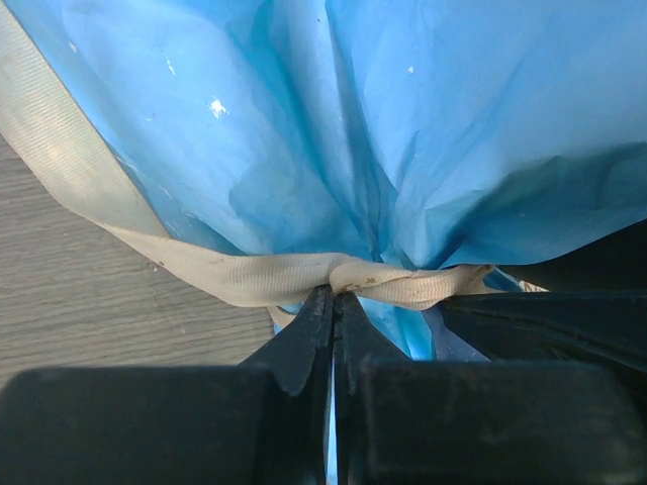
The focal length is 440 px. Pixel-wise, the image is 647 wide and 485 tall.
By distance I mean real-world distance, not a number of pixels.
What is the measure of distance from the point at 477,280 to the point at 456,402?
0.103 m

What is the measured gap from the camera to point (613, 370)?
79 mm

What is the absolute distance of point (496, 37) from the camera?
0.105 m

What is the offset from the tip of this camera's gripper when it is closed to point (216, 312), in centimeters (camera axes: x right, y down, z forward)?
(-5.0, 1.2, 4.7)

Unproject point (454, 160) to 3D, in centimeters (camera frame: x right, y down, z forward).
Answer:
(3.4, -2.1, 11.2)

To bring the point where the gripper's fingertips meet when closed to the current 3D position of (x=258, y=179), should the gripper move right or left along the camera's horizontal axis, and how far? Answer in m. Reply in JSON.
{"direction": "left", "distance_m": 0.022}

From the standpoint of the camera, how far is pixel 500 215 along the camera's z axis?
0.115 meters

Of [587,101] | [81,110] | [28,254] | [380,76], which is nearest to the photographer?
[587,101]

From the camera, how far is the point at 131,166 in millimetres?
142

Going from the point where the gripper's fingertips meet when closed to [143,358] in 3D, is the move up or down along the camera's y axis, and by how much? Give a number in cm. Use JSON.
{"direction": "down", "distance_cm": 3.3}

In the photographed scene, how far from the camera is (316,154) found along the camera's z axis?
13.9 centimetres

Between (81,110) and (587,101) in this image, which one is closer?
(587,101)

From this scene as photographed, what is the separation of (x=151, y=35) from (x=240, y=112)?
0.033 m

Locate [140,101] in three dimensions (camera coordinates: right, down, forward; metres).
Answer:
(-0.054, -0.042, 0.130)

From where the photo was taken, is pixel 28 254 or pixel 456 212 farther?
pixel 28 254

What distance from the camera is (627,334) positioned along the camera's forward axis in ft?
0.251

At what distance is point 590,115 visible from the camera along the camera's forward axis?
0.314 feet

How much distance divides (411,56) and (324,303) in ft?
0.237

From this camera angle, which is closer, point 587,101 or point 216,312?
point 587,101

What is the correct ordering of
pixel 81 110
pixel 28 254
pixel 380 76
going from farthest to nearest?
pixel 28 254 → pixel 81 110 → pixel 380 76

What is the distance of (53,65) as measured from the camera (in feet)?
0.464

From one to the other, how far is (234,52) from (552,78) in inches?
3.38

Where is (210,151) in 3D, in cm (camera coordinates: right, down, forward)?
(-3.3, -2.7, 12.9)

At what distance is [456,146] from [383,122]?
0.074 feet

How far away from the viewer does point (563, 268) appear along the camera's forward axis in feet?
0.407

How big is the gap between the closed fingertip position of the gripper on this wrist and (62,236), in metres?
0.115
